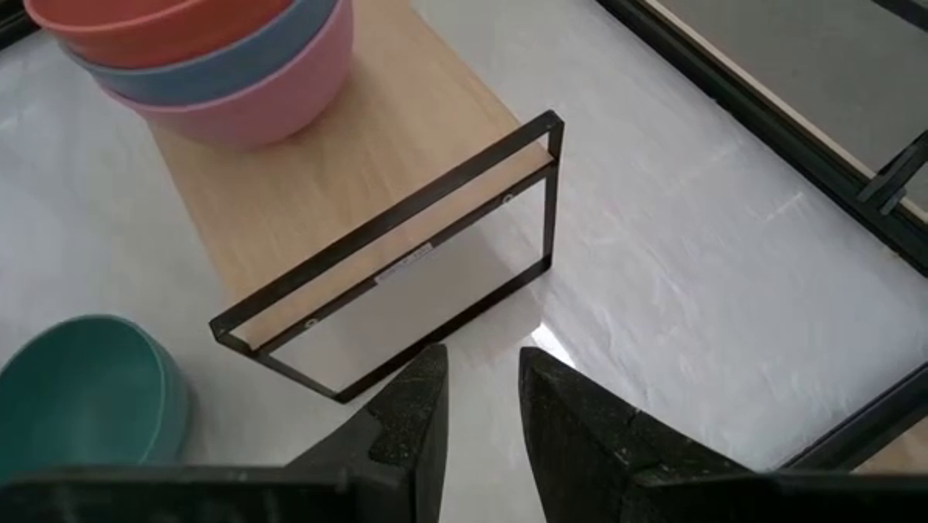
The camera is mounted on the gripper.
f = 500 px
In the end effector frame, what up/down move lines me up with the teal bowl at 70,404? (Unit: inches) Roughly is fine.
Answer:
Down: 7 inches
The teal bowl at 70,404 — left of the gripper or not? True or false?
Answer:
True
Would the gripper still be short of the teal bowl at 70,404 after advancing 5 inches in the direction it points? True or false?
Answer:
True
